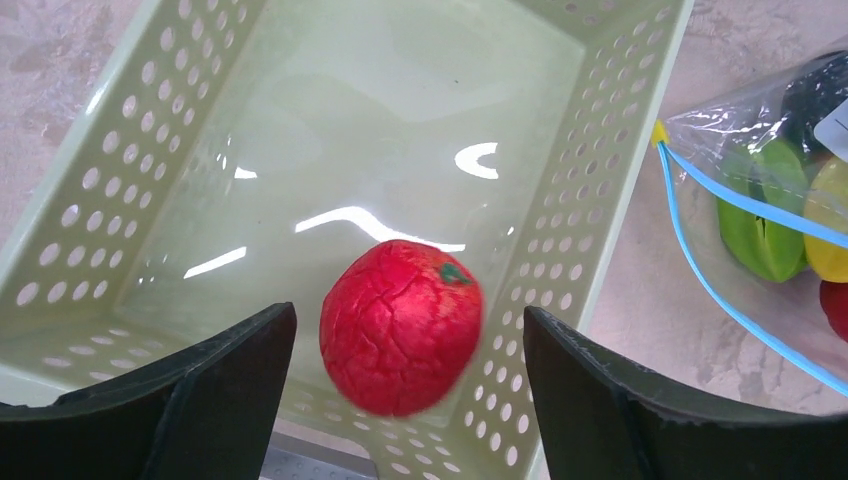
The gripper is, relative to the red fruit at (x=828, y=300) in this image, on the left.
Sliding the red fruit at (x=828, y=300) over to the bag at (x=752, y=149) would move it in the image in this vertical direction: up.
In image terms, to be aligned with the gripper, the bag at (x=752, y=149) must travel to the left.
